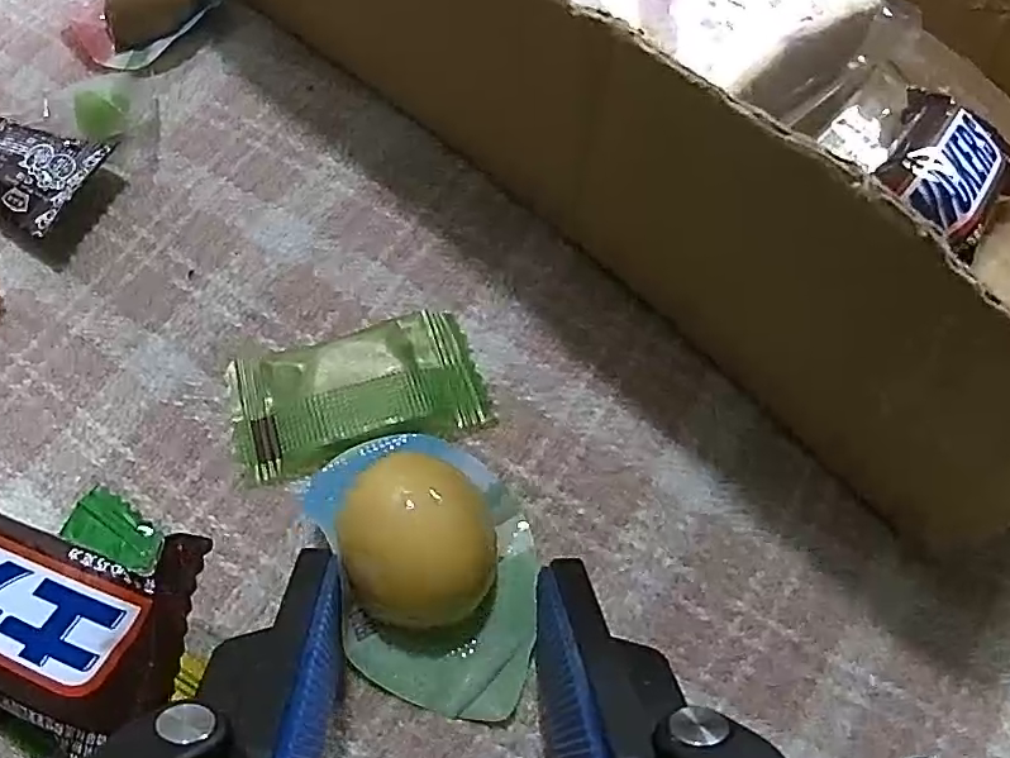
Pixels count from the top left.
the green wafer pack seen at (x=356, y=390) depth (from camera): 14.4 cm.
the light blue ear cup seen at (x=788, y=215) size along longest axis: Not visible.
